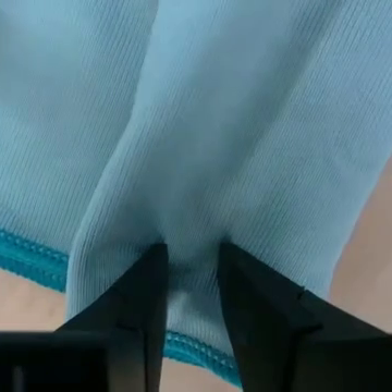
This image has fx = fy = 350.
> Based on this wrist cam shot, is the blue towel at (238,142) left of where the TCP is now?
No
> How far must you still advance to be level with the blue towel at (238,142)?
0.2 inches
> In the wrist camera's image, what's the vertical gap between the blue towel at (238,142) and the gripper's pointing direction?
1.4 inches up
